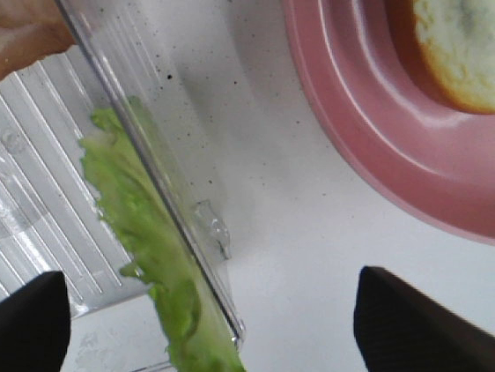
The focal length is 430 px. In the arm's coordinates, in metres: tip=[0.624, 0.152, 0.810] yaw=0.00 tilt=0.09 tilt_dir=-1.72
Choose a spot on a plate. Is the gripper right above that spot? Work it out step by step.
Plate: pixel (425, 153)
Going straight down, the gripper lands at: (211, 299)
Offset right in the image ≈ 0.084 m
Offset up in the image ≈ 0.018 m
Image right, in the arm's axes = (cos(yaw), sin(yaw)) = (cos(0.00), sin(0.00)) = (1.000, 0.000)
Image up, in the arm's axes = (-sin(yaw), cos(yaw)) = (0.000, 1.000)
Move = offset right * image right + offset up * image up = 0.084 * (1.000, 0.000) + 0.018 * (0.000, 1.000) = (0.084, 0.018) m
New position = tip + move = (0.624, 0.152) + (0.084, 0.018) = (0.708, 0.170) m
Length of the move = sqrt(0.084^2 + 0.018^2) = 0.086 m
Lined up (within 0.02 m)? 0.086 >= 0.02, so no
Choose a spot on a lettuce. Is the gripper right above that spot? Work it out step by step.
Lettuce: pixel (202, 350)
Going straight down, the gripper lands at: (211, 299)
Offset right in the image ≈ -0.002 m
Offset up in the image ≈ -0.010 m
Image right, in the arm's axes = (cos(yaw), sin(yaw)) = (cos(0.00), sin(0.00)) = (1.000, 0.000)
Image up, in the arm's axes = (-sin(yaw), cos(yaw)) = (0.000, 1.000)
Move = offset right * image right + offset up * image up = -0.002 * (1.000, 0.000) + (-0.010) * (0.000, 1.000) = (-0.002, -0.010) m
New position = tip + move = (0.624, 0.152) + (-0.002, -0.010) = (0.622, 0.142) m
Length of the move = sqrt((-0.002)^2 + (-0.010)^2) = 0.010 m
Lined up (within 0.02 m)? 0.010 < 0.02, so yes
